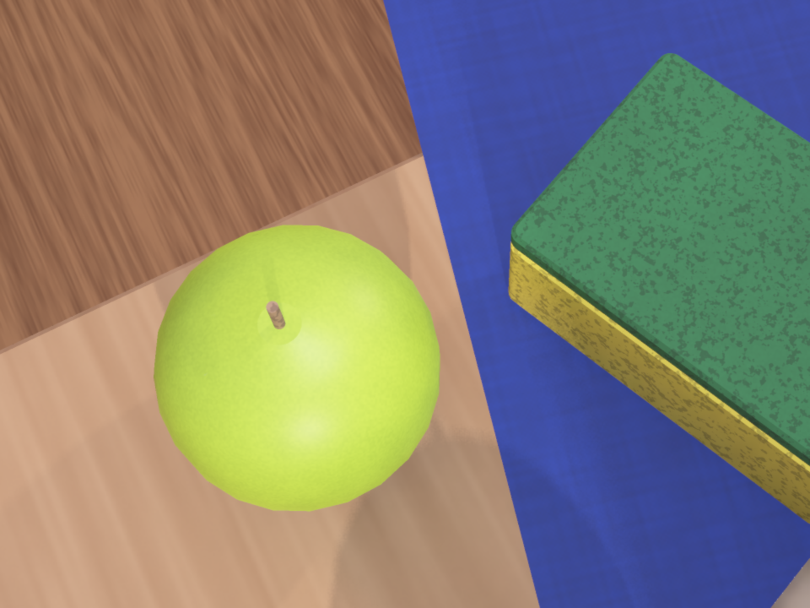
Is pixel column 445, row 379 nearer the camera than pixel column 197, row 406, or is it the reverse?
pixel column 197, row 406
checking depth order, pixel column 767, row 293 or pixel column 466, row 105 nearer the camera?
pixel column 767, row 293
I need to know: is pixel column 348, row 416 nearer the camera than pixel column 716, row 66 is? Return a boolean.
true
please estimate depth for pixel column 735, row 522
roughly 31.5 centimetres
